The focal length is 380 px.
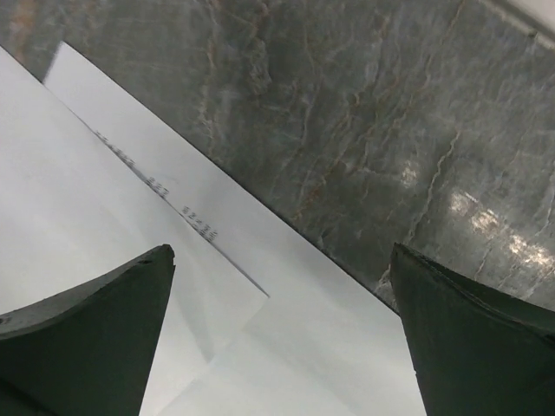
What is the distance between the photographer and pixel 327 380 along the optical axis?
0.580 ft

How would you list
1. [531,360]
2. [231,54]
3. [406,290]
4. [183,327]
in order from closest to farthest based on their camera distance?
[531,360]
[406,290]
[231,54]
[183,327]

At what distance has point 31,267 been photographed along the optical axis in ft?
0.660

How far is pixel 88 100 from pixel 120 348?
0.404 feet

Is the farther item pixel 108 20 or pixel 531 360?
pixel 108 20

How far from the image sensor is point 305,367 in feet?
0.583

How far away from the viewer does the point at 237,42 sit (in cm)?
15.6

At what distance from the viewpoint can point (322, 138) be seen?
0.156 m

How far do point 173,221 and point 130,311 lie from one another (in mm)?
72

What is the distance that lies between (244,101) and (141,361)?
0.350 feet

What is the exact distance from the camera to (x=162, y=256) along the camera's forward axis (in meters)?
0.137

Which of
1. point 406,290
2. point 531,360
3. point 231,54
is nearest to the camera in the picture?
point 531,360

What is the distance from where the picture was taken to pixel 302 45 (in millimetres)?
150

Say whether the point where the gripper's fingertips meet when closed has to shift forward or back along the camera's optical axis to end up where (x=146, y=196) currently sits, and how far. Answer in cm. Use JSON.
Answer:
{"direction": "forward", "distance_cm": 2.9}

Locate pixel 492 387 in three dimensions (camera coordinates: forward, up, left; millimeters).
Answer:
(76, -37, -45)

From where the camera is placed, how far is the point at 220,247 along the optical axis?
0.175m

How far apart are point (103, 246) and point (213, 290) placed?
0.061 meters

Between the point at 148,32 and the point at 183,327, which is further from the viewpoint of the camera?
the point at 183,327

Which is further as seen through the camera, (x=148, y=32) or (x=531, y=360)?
(x=148, y=32)

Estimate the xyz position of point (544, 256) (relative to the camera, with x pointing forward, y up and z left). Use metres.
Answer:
(0.146, -0.019, -0.106)

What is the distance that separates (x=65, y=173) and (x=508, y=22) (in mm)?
202

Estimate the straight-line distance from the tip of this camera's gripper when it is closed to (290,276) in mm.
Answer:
25

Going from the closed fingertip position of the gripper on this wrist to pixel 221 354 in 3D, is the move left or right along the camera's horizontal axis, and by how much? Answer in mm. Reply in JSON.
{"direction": "left", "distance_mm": 29}

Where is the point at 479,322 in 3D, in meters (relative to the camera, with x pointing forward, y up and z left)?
(0.081, -0.025, -0.044)

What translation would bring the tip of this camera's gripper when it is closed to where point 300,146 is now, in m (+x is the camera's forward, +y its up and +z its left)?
(0.009, 0.044, -0.008)

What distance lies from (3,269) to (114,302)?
5.96 inches

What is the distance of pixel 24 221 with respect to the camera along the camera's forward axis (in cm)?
19.6
